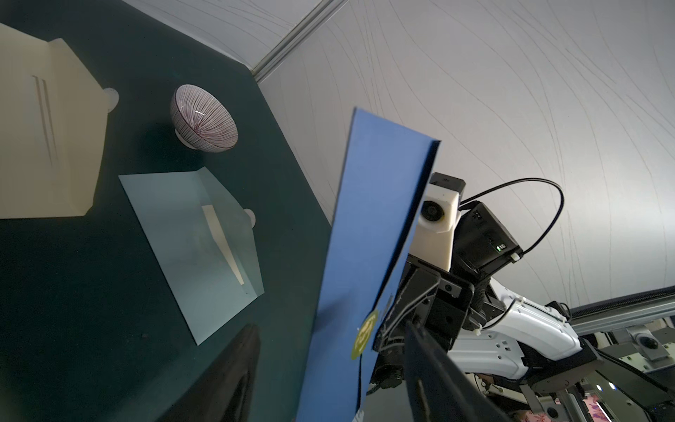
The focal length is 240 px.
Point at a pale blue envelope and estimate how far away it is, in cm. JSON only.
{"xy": [190, 234], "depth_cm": 33.3}
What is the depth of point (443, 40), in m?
0.642
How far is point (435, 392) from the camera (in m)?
0.075
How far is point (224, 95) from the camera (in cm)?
56.8
